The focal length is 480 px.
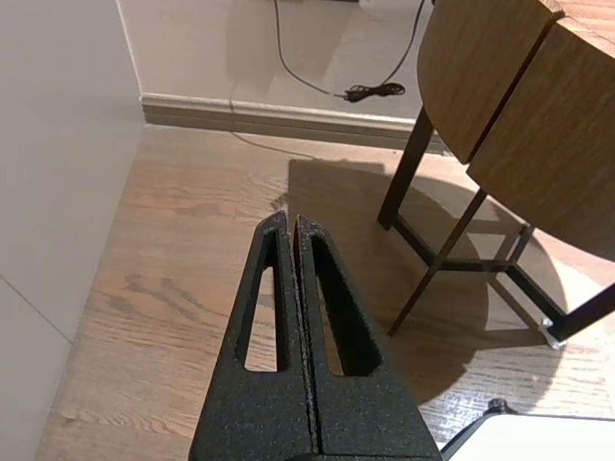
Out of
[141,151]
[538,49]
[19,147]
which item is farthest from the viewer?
[141,151]

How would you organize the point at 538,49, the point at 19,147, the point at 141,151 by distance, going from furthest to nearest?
the point at 141,151, the point at 19,147, the point at 538,49

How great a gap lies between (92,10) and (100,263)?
47.5 cm

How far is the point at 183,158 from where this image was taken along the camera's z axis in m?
1.11

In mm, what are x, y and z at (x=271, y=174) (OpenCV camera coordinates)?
(-88, -131, 1107)

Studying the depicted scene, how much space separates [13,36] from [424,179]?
2.863 ft

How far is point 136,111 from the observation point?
3.296ft

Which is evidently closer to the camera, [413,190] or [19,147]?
[19,147]

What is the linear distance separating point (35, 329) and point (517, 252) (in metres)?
0.92

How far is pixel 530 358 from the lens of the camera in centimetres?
90.6

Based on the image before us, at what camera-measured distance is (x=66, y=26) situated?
669 millimetres

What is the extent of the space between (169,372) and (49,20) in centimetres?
59.9

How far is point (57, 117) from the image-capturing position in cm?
69.4

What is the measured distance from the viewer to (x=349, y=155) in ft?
3.81

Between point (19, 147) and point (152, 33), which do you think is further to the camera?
point (152, 33)

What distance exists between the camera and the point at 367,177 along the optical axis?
3.698 feet

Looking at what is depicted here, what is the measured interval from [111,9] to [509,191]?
72.1 centimetres

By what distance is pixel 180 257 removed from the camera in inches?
37.83

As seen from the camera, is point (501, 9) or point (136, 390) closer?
point (501, 9)

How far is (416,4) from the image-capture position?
877 millimetres

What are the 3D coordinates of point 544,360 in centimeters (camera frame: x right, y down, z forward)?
(42.6, 23.8, 90.6)

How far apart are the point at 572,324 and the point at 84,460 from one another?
87.1 centimetres

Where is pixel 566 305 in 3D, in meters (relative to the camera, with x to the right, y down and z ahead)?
(0.498, 0.148, 0.977)
